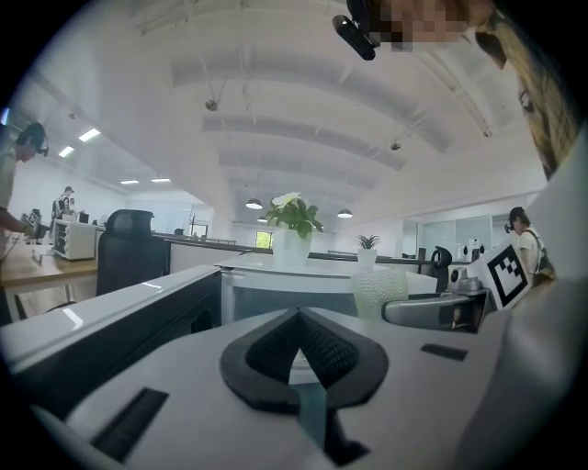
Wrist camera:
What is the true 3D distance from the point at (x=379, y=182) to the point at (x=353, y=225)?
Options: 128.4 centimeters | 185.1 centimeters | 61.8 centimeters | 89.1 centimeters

185.1 centimeters

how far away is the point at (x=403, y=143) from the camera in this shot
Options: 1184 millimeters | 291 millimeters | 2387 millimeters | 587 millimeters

2387 millimeters

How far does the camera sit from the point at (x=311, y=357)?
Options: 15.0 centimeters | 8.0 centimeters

8.0 centimeters

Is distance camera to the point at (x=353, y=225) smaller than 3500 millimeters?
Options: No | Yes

No

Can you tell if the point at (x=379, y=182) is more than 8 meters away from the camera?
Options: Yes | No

No

